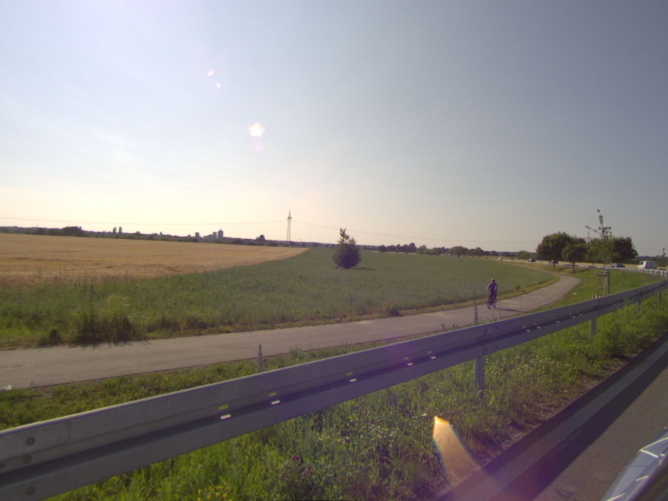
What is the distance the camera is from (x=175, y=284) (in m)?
24.0

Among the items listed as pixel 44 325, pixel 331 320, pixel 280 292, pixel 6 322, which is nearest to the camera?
pixel 44 325

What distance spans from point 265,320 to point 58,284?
7995 mm

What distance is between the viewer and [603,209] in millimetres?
29857

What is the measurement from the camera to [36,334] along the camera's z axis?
969 centimetres

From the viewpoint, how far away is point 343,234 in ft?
229

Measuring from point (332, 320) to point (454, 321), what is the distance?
5.47m

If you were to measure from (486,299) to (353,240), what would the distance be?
1657 inches

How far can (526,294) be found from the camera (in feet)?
125

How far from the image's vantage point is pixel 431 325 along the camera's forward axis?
1652 centimetres

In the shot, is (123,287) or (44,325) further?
(123,287)

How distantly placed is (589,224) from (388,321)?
21.8 metres

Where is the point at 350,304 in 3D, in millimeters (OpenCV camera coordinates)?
(763, 2389, 19299)

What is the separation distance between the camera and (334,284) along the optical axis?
3141 cm

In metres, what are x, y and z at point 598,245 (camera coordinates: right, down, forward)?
(19.10, -0.36, 30.65)

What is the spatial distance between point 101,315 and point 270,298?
936 centimetres

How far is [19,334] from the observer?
32.1 feet

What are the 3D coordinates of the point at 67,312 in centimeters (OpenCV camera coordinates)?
(-727, 162, 1109)

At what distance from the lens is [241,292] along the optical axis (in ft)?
69.0

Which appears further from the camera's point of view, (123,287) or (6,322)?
(123,287)

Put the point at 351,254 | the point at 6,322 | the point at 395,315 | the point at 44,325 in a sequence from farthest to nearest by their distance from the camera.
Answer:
1. the point at 351,254
2. the point at 395,315
3. the point at 6,322
4. the point at 44,325

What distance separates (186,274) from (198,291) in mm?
9448

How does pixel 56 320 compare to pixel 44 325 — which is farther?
pixel 56 320
